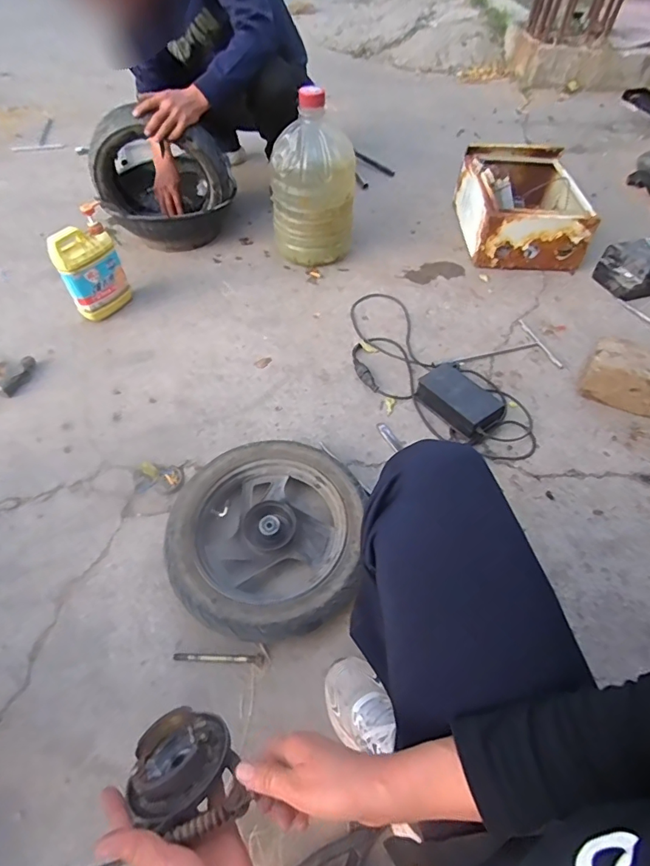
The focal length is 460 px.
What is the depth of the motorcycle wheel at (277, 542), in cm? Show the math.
Endpoints: (263, 441), (263, 644)
Physical size ≈ 36.3 cm
Size in the image = 644 - 441 = 203 px
Distance = focal length × physical size / size in the image = 460 × 36.3 / 203 = 82.3 cm
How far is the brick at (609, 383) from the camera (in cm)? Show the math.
Endpoints: (616, 339), (616, 409)
Physical size ≈ 15.5 cm
Size in the image = 409 - 339 = 70 px
Distance = focal length × physical size / size in the image = 460 × 15.5 / 70 = 101.9 cm
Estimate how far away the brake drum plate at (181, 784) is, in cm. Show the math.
Endpoints: (184, 706), (184, 844)
Physical size ≈ 13.1 cm
Size in the image = 844 - 706 = 138 px
Distance = focal length × physical size / size in the image = 460 × 13.1 / 138 = 43.7 cm
